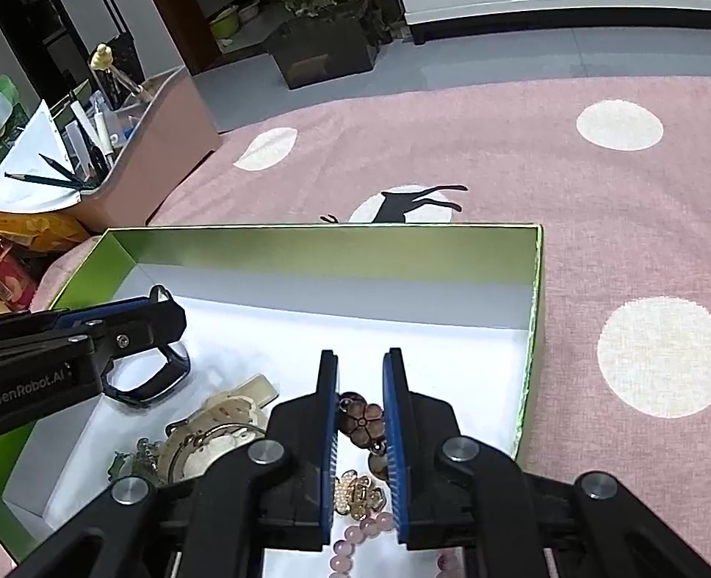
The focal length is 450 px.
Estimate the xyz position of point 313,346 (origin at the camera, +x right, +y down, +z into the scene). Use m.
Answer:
(-0.024, 0.033, 0.255)

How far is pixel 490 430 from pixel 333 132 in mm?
312

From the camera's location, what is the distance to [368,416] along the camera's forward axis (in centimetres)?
13.8

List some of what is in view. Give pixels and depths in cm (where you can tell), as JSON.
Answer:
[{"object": "dotted cloth", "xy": [701, 227], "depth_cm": 21.3}, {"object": "brown bead bracelet", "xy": [360, 421]}]

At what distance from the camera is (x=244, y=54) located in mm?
2316

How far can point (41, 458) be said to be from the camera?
0.231 meters

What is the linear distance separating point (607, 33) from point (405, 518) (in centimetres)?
177.4

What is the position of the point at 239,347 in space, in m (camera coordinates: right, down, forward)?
(-0.071, 0.037, 0.272)

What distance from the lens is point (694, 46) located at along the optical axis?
1.064 metres

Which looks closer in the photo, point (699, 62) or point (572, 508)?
point (572, 508)

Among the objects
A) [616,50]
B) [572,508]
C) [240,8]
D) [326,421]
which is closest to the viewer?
[572,508]

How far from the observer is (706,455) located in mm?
143

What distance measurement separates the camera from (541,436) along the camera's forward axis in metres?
0.183

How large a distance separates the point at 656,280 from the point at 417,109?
0.863 ft

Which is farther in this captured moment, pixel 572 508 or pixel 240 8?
pixel 240 8

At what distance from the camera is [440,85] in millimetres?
1332

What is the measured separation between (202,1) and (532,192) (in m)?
3.074

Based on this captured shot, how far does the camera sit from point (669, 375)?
173mm
